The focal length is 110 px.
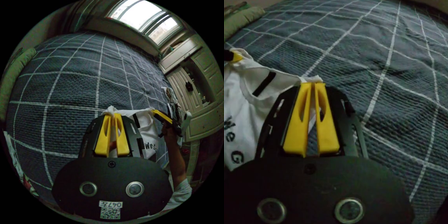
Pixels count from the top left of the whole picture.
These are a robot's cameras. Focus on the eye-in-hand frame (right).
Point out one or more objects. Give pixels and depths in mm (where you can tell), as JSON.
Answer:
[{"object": "bed", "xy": [379, 59], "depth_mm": 387}, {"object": "white short sleeve", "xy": [233, 107]}]

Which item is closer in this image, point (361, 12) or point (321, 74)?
point (321, 74)

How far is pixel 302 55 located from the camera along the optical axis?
0.38 metres

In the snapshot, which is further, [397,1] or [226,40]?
[397,1]

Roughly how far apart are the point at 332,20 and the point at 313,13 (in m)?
0.24

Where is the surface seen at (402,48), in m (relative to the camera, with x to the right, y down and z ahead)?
(0.339, -0.280, 0.431)

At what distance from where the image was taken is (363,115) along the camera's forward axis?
29.6cm

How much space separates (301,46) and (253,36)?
0.45 meters

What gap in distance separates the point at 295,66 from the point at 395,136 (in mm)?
397

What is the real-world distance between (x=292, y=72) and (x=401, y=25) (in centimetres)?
81.4

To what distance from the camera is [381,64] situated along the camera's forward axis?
1.243 ft

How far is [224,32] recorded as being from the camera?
0.40m

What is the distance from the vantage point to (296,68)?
1.159 ft

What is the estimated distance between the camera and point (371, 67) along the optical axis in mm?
370

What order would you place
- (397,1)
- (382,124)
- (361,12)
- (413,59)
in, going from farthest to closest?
(397,1)
(361,12)
(413,59)
(382,124)

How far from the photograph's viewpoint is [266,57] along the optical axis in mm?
369

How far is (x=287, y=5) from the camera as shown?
760 millimetres

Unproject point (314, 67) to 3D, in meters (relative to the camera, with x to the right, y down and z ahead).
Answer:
(-0.076, -0.158, 0.359)
